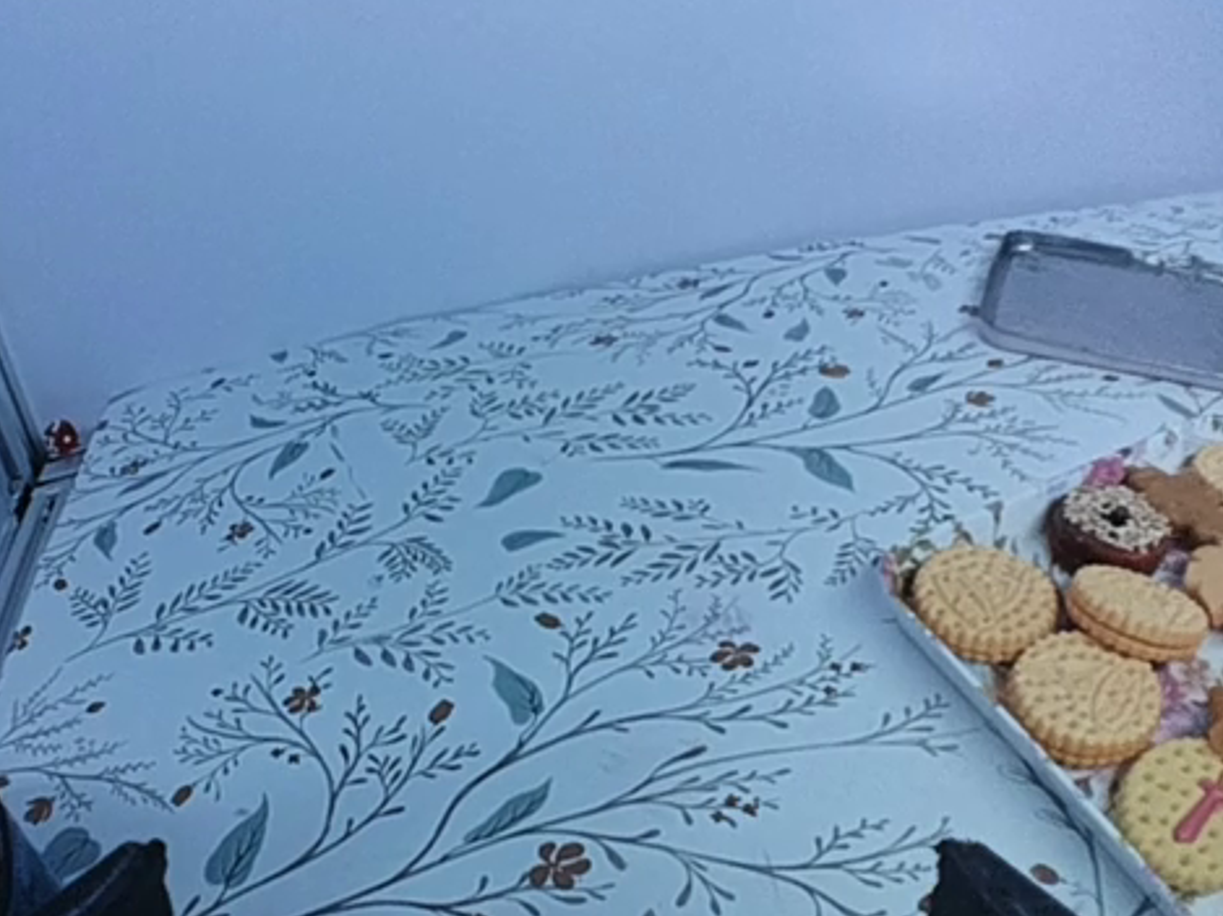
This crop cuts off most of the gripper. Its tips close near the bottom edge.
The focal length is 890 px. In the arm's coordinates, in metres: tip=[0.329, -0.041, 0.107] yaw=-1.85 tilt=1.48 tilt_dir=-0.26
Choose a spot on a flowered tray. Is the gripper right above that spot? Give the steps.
Flowered tray: at (1026, 747)
Spot straight below the gripper: below the picture
Error right in the picture ≈ 0.115 m
Error up in the picture ≈ 0.084 m
Picture right, in the arm's axes = (cos(yaw), sin(yaw)) = (cos(-1.85), sin(-1.85)) = (-0.276, -0.961)
Picture up, in the arm's axes = (-sin(yaw), cos(yaw)) = (0.961, -0.276)
Move = error right × picture right + error up × picture up = 0.115 × (-0.276, -0.961) + 0.084 × (0.961, -0.276) = (0.049, -0.134) m
New position = tip + move = (0.329, -0.041) + (0.049, -0.134) = (0.378, -0.175) m
Distance to move = √(0.049² + (-0.134)²) = 0.143 m
Lined up (within 0.02 m)? 0.143 ≥ 0.02, so no
